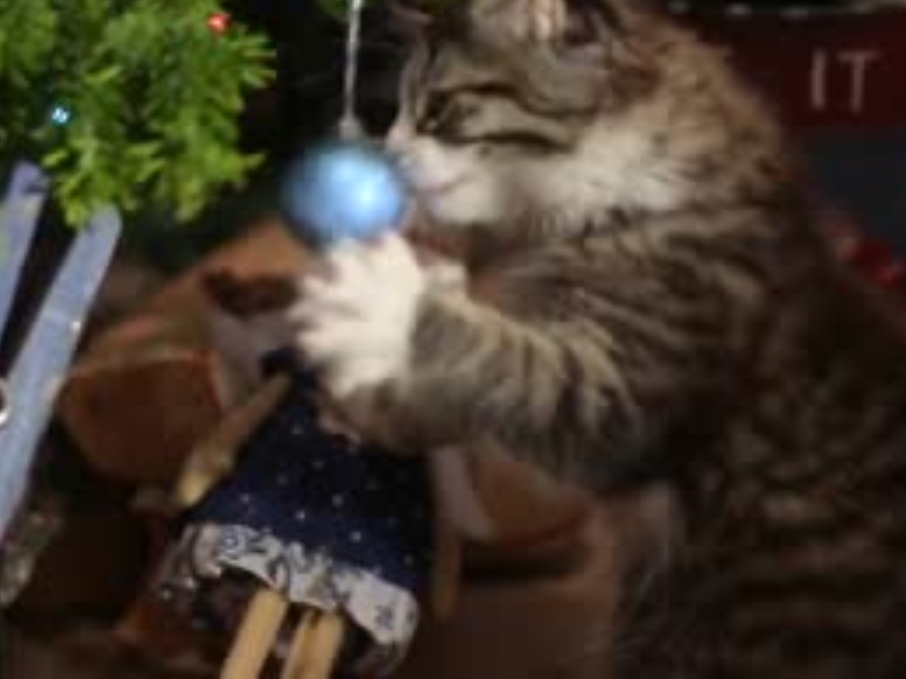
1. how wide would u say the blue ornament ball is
1.6 in
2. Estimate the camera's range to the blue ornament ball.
42.3 in
